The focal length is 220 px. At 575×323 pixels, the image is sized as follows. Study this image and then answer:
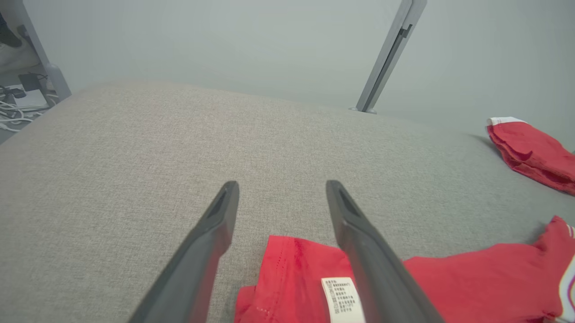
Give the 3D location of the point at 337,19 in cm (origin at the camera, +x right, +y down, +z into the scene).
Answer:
(13.1, -36.0, 56.8)

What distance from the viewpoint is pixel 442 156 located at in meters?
0.364

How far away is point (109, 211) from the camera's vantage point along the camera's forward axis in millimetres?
203

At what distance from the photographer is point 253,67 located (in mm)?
643

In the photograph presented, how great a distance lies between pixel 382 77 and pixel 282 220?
639 mm

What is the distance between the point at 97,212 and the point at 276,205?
0.167 m

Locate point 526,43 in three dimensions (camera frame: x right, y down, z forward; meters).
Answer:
(0.708, -0.340, 0.612)

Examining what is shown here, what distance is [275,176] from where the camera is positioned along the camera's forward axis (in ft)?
0.861

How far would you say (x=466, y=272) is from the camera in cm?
19.8

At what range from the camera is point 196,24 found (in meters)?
0.560

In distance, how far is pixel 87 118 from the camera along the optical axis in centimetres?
30.2

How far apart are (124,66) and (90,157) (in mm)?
516

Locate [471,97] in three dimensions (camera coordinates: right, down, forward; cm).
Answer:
(62.4, -20.7, 73.4)

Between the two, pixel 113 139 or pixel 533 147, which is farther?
pixel 533 147

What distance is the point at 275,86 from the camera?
0.689 metres

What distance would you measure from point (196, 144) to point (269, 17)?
44.1cm

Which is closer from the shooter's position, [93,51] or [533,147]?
[533,147]

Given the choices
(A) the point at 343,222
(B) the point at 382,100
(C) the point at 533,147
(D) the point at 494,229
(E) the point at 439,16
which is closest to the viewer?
(A) the point at 343,222

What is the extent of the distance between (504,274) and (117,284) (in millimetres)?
334

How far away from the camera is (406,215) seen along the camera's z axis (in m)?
0.252

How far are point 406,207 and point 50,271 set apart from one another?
33.8 cm

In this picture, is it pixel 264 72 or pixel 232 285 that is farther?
pixel 264 72

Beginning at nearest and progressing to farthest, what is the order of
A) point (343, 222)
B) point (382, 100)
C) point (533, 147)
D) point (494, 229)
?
1. point (343, 222)
2. point (494, 229)
3. point (533, 147)
4. point (382, 100)
